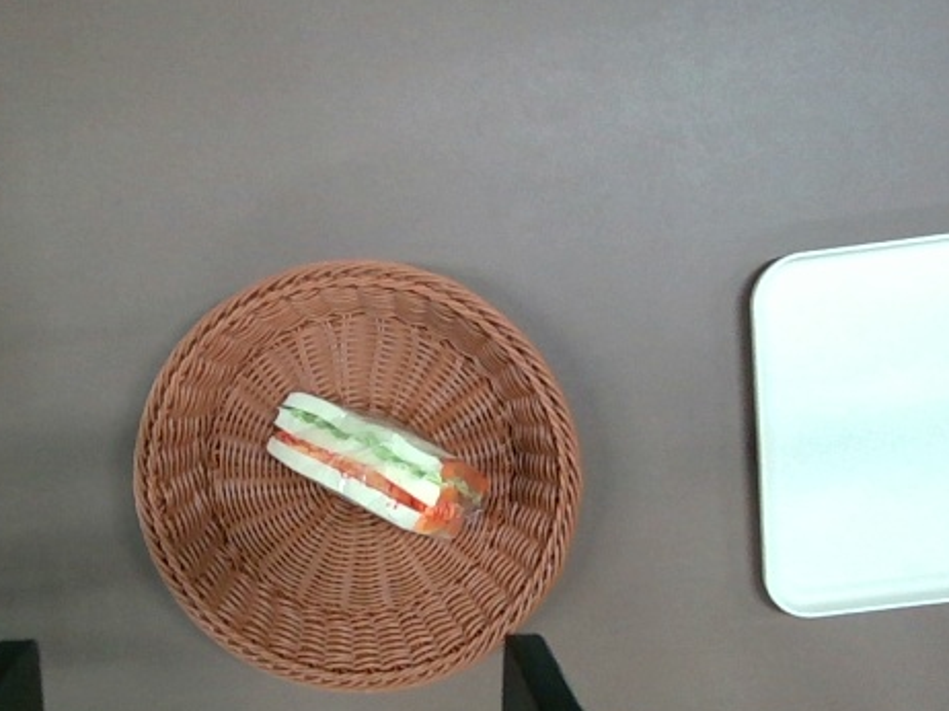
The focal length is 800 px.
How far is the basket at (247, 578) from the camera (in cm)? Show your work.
Physical size ≈ 29.4 cm
Opposite edges: (134, 475), (582, 475)
Size in pixels = 582 − 134 = 448 px
Depth = focal length × physical size / size in pixels = 800 × 29.4 / 448 = 52.5 cm
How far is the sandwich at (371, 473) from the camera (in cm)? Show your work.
Physical size ≈ 5.1 cm
Opposite edges: (355, 505), (395, 428)
Size in pixels = √((395 − 355)² + (505 − 428)²) = 87 px
Depth = focal length × physical size / size in pixels = 800 × 5.1 / 87 = 46.9 cm
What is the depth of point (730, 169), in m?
0.54
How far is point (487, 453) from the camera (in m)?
0.56
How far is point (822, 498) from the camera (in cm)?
57.0
